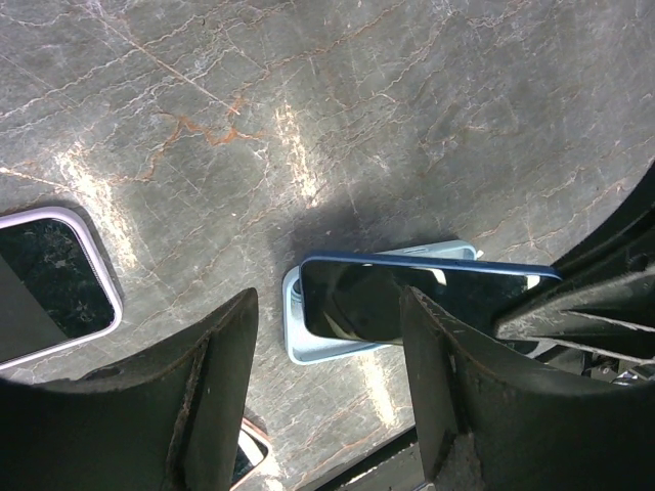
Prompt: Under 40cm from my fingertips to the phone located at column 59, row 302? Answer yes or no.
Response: Yes

